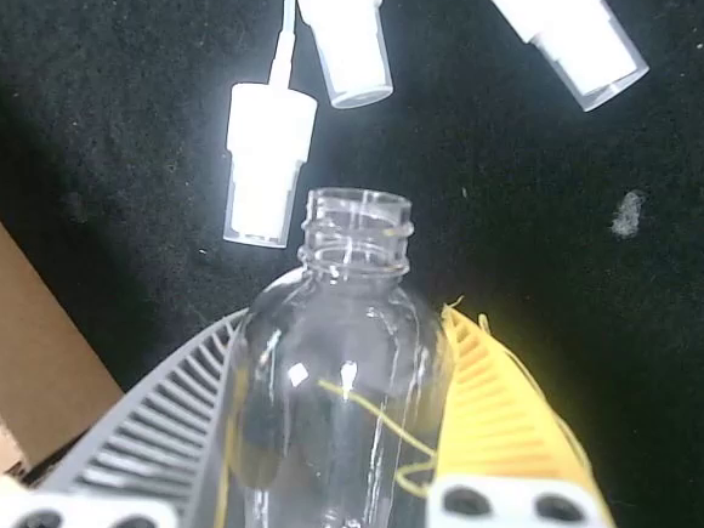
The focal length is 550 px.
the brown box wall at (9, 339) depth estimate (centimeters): 14.6
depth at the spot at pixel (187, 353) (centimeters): 10.5
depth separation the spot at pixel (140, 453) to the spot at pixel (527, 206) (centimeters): 7.9
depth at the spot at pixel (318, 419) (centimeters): 9.8
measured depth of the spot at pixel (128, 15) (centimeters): 17.5
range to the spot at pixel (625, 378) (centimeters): 16.2
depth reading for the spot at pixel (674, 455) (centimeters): 16.1
